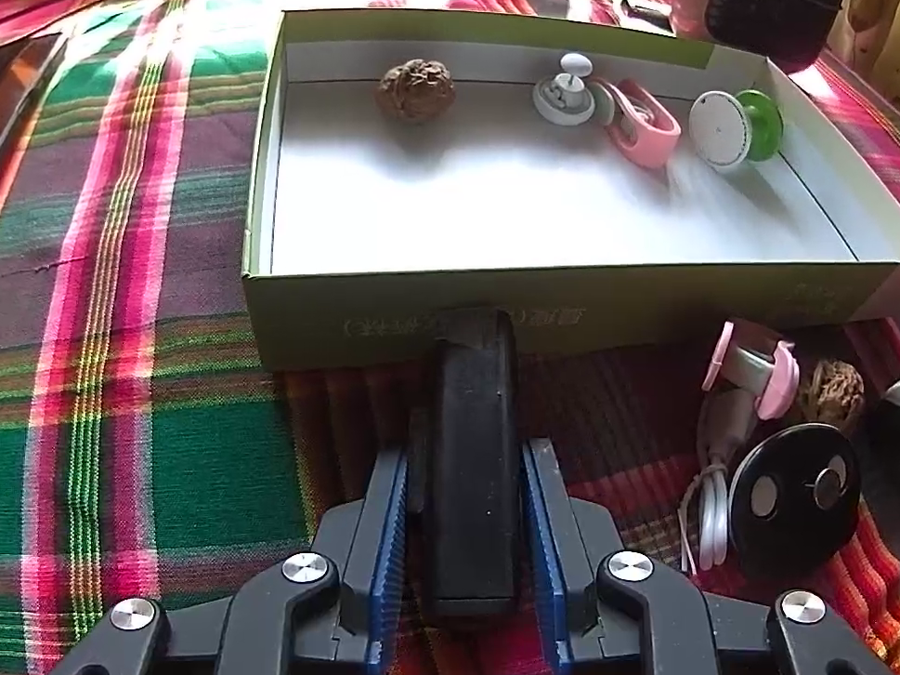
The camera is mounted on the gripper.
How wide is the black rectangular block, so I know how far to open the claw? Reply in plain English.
The breadth of the black rectangular block is about 1.8 centimeters.
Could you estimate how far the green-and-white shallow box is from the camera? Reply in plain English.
In this image, the depth of the green-and-white shallow box is roughly 14.1 centimeters.
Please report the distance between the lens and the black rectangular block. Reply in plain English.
Relative to the camera, the black rectangular block sits at a depth of 10.7 centimeters.
